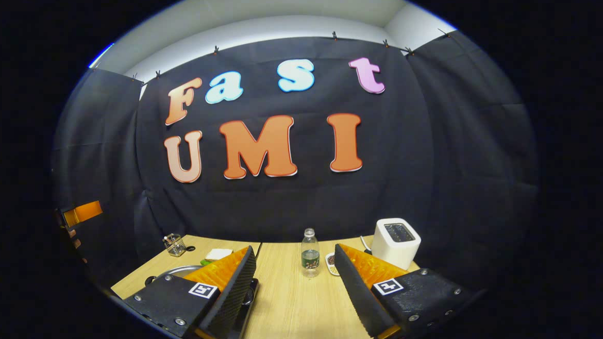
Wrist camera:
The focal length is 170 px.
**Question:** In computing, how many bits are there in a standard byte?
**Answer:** Eight

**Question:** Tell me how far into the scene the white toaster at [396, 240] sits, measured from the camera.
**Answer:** Approx. 41.8 cm

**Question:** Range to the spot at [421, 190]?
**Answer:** Approx. 76.7 cm

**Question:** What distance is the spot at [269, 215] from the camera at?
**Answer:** Approx. 81.8 cm

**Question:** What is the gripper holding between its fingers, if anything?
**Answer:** Nothing

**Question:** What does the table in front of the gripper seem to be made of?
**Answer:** Light-coloured wood

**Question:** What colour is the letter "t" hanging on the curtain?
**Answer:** The letter "t" is pinkish purple.

